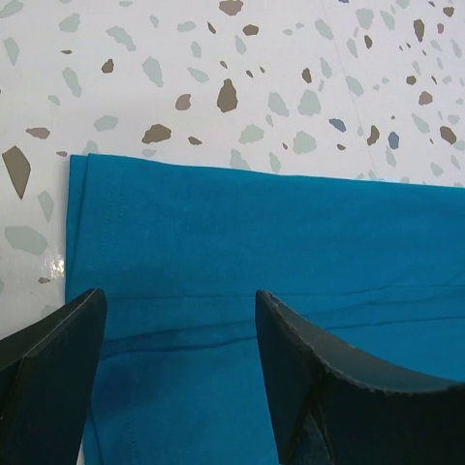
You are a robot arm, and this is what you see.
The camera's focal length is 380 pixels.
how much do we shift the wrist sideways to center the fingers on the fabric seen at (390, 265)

5.7 inches right

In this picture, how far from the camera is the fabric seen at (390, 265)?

approximately 10.6 inches

